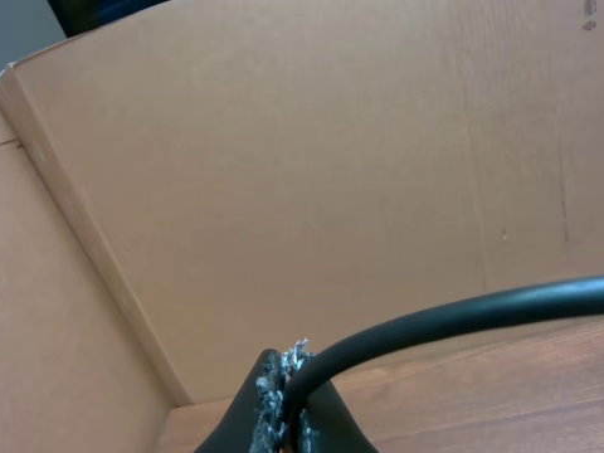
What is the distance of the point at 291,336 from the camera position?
83.4 cm

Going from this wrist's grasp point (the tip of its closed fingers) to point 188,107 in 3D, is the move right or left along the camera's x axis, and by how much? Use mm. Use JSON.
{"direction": "left", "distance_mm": 183}

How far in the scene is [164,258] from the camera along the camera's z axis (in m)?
0.785

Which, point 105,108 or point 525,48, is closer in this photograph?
point 525,48

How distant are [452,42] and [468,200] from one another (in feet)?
0.825

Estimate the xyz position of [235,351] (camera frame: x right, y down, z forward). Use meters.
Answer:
(-0.140, 0.265, 0.862)

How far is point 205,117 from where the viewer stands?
0.666 meters

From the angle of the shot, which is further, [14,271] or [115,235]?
[115,235]

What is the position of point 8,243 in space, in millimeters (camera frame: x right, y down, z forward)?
(-489, 28, 668)

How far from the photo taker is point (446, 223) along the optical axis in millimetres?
708

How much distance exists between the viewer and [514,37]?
0.583 m

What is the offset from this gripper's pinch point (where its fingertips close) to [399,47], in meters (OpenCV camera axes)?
(0.145, -0.297, 0.504)

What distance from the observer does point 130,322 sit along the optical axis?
875 mm

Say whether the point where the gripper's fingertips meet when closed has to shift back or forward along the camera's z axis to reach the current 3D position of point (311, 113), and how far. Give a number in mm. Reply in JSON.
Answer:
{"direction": "forward", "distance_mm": 555}

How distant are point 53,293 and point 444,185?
2.348ft

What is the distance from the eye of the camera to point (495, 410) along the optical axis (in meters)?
0.670

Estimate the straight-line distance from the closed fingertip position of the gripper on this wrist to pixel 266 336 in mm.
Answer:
772

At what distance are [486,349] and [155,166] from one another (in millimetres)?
703

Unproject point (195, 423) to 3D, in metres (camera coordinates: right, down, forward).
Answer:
(-0.228, 0.423, 0.870)

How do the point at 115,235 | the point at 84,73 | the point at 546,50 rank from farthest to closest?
the point at 115,235 → the point at 84,73 → the point at 546,50

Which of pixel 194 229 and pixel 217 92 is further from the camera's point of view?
pixel 194 229

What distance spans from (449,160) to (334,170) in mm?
187

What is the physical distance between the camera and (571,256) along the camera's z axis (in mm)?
715

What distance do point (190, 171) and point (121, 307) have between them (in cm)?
36.5

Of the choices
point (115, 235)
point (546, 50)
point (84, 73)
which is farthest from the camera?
point (115, 235)

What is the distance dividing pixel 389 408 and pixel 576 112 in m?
0.578

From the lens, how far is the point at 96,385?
76.8cm
